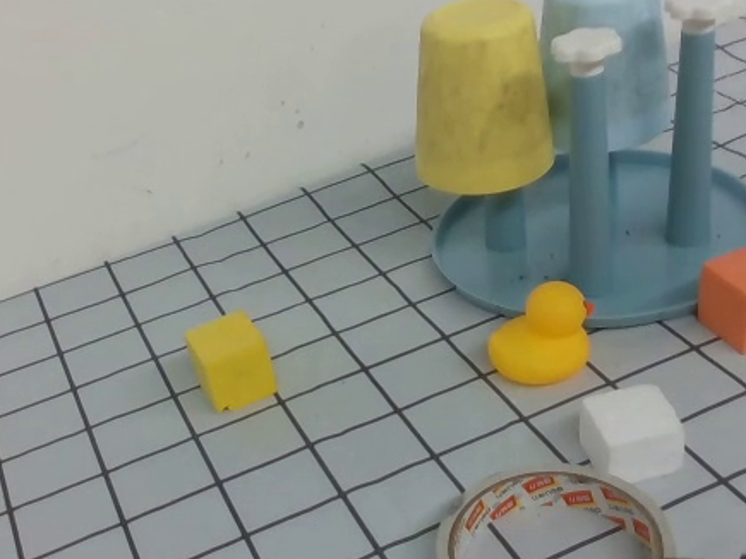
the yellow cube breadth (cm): 4
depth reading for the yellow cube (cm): 53
